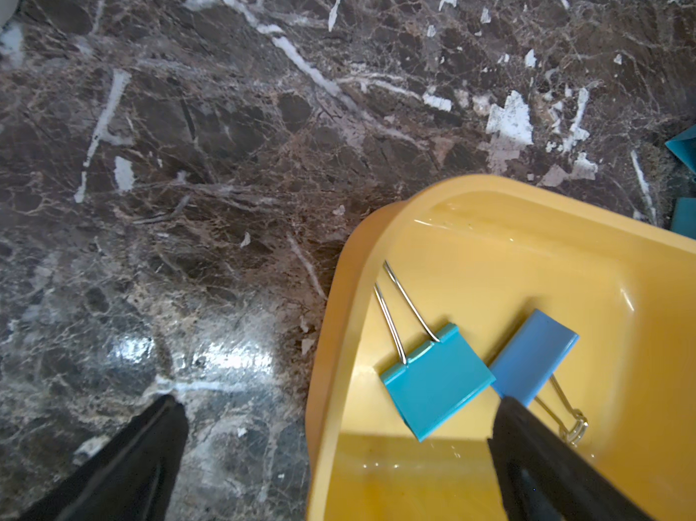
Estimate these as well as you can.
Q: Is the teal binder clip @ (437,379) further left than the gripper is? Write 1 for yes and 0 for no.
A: 0
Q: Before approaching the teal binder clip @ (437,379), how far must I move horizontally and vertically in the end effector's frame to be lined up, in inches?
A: The gripper should go 2.0 inches to the right and 2.3 inches down.
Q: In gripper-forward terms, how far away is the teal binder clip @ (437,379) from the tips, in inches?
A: About 2.3 inches, forward only.
